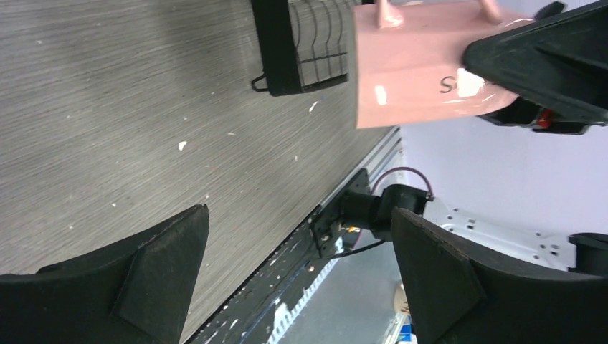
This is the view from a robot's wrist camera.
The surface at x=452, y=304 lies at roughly 0.09 m from the camera.
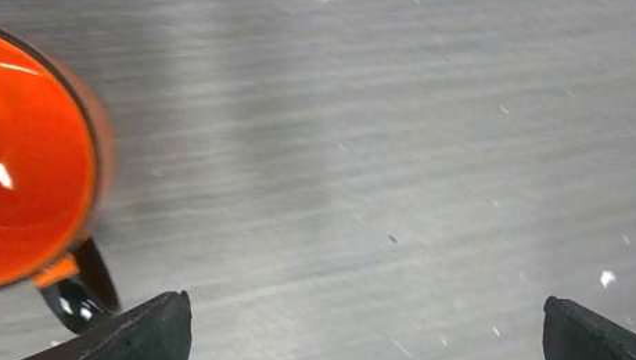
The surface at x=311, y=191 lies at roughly 0.31 m from the camera.
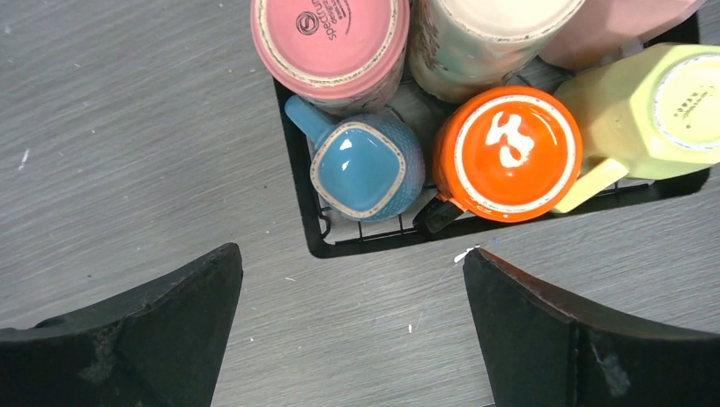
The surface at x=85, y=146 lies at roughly 0.37 m from the camera.
